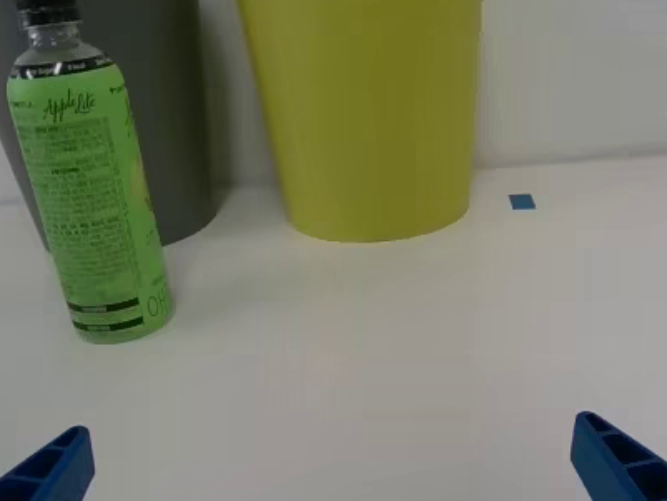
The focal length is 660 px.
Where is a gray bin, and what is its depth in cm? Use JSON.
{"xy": [145, 12], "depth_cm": 46.8}
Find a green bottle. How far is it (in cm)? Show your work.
Position in the image: (74, 124)
Endpoints: (28, 175), (138, 147)
Size in the image = sqrt((138 - 28)^2 + (175 - 147)^2) = 114 px
Real size: about 6.2 cm
Depth = focal length * real size / size in the image = 660 * 6.2 / 114 = 35.9 cm
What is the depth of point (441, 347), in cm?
36.2
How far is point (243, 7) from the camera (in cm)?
48.2
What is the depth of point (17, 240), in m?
0.60
